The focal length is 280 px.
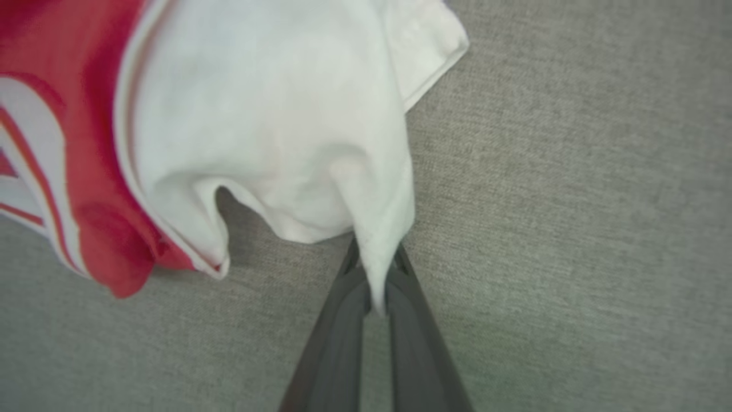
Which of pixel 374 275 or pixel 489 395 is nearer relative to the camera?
pixel 374 275

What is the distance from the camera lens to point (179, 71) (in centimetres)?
6.5

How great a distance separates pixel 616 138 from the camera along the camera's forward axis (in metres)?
0.090

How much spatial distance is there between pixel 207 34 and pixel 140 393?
0.461 ft

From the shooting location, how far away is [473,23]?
3.60 inches

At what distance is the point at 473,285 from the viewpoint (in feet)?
0.316

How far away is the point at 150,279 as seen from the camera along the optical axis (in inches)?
4.12

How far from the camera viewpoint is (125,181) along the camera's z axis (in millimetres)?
78

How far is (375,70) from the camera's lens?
6.6 centimetres

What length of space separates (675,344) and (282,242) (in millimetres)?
145

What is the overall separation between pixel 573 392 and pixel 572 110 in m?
0.099

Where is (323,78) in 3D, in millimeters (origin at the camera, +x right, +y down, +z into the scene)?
(-10, -30, 66)

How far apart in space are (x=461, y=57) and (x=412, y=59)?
1.8 cm

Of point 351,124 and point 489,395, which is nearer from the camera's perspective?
point 351,124

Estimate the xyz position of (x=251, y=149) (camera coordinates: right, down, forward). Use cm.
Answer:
(-2.8, -1.4, 7.0)

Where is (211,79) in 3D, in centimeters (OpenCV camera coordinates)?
(-3.7, -3.0, 6.6)

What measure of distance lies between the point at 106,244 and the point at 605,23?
17.5cm

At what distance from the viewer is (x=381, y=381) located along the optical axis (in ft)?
0.332

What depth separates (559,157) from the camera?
9.1 centimetres

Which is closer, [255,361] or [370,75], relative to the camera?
[370,75]

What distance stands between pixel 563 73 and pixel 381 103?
69mm
